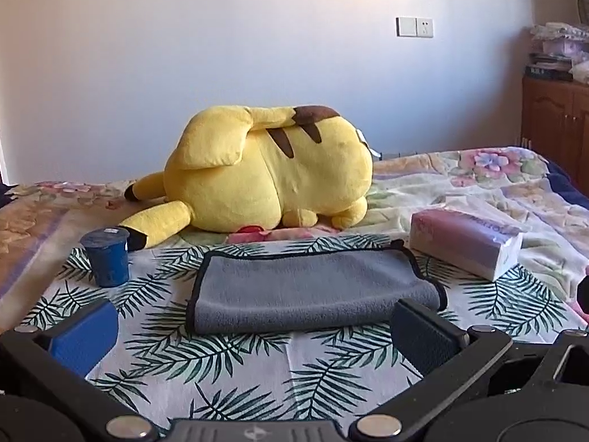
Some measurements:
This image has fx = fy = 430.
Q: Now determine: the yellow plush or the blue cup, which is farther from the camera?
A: the yellow plush
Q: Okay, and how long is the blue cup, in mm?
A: 81 millimeters
